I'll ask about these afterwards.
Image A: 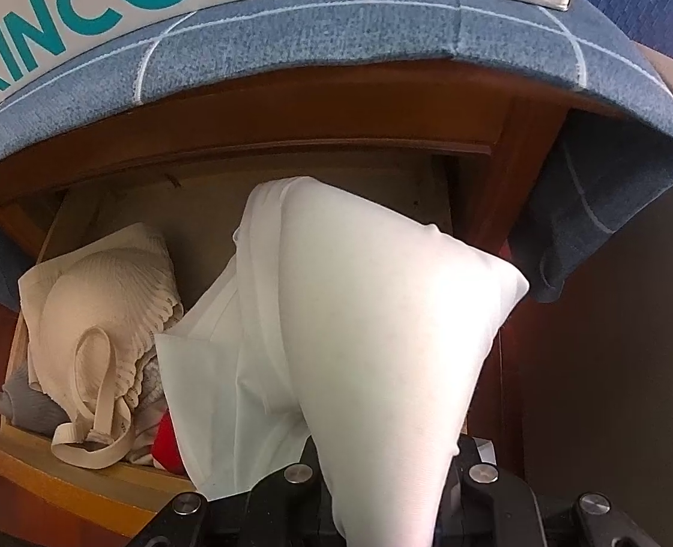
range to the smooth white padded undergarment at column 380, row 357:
8 cm.
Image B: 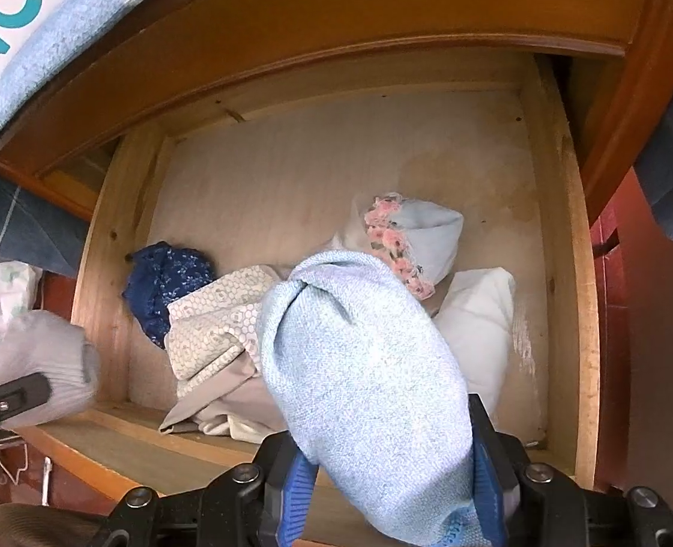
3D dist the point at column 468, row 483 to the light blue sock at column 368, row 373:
4 cm.
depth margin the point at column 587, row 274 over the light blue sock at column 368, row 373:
6 cm.
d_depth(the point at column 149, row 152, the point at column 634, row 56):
25 cm.
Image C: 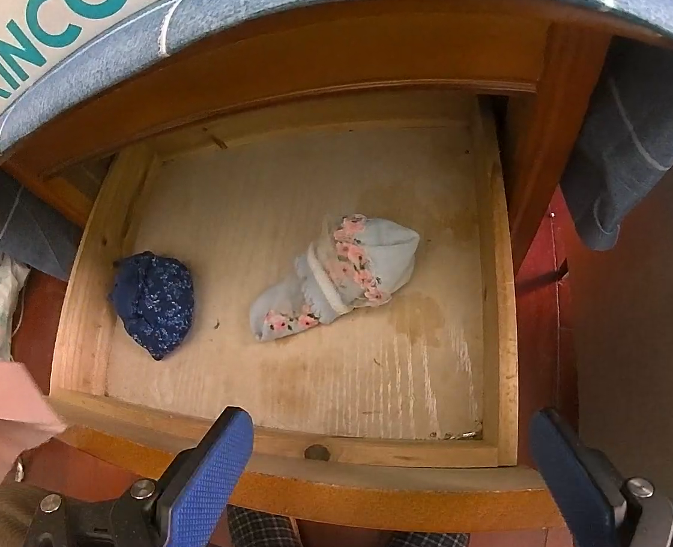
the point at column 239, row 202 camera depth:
33 cm.
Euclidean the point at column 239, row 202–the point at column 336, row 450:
24 cm.
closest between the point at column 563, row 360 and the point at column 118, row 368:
The point at column 118, row 368.
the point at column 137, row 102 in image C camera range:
19 cm.
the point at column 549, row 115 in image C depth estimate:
16 cm.
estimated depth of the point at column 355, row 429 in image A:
8 cm.
